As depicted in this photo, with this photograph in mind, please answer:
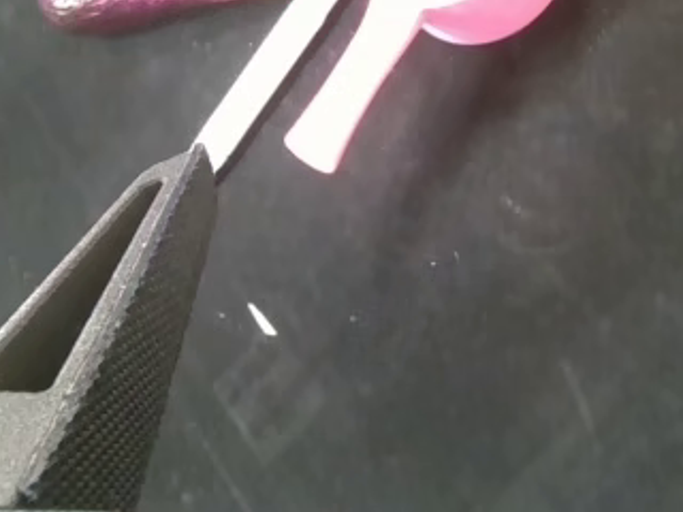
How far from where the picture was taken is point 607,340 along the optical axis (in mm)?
264

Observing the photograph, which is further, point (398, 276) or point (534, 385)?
point (398, 276)

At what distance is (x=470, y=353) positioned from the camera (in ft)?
0.959

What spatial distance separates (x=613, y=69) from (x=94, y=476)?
0.255 m

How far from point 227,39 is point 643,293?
0.254 m

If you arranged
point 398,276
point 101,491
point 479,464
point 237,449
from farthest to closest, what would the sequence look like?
point 237,449, point 398,276, point 479,464, point 101,491

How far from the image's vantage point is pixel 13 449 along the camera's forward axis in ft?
0.251

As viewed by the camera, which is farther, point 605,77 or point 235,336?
point 235,336

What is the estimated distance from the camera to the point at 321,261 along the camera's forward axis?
0.335 metres

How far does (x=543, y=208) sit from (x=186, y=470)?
0.220 m

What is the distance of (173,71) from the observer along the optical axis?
0.398 metres

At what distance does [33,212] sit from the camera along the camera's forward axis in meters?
0.445

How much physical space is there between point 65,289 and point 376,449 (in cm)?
23.6

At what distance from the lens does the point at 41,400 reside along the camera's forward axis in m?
0.082

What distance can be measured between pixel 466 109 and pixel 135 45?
0.713 feet

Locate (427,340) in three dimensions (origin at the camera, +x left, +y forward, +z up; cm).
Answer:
(-3.8, 30.3, -3.6)

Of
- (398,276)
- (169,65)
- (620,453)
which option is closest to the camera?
(620,453)

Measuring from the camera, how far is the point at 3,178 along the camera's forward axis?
18.20 inches

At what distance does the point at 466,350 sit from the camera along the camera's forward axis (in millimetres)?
293

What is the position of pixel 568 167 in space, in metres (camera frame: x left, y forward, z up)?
(-0.094, 0.278, 0.037)

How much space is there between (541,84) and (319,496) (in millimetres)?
209

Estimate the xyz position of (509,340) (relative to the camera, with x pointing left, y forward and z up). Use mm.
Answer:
(-70, 284, -35)

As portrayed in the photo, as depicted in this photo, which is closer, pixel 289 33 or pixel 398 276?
pixel 398 276
